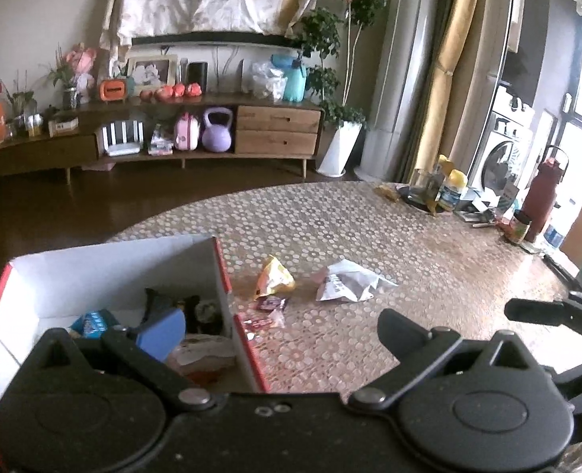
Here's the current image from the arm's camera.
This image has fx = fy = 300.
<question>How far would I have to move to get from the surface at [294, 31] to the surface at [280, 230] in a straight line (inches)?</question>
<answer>60.6 inches</answer>
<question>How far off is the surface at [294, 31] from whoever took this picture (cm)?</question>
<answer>148.1 centimetres</answer>
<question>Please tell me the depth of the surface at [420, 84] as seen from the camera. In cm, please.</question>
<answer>157.9 centimetres</answer>
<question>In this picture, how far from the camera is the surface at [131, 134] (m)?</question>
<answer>1.583 metres</answer>
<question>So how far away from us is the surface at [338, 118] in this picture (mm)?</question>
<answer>1691 millimetres</answer>
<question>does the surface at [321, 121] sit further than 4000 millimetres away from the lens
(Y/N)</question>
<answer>N</answer>
